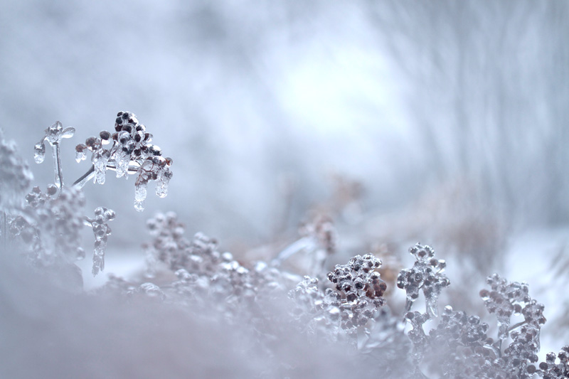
Of the frozen berry cluster at [51, 225] and the surface at [520, 303], is the latter farther from the camera? True or false? true
does the camera sit more than 60 cm from the icicle at [99, 256]
True or false? false
Tell me how far it is between the plant stem at [92, 173] and the icicle at [99, 256]. Roughly is fine. 4 cm
Between the surface at [140, 139] and the frozen berry cluster at [51, 225], what's the distance? Roughly is fine. 6 cm
Camera-to-plant stem at [92, 173] range? Roughly is fine. 31 cm
Is the surface at [140, 139] at less than 50 cm from the camera? True or false? true
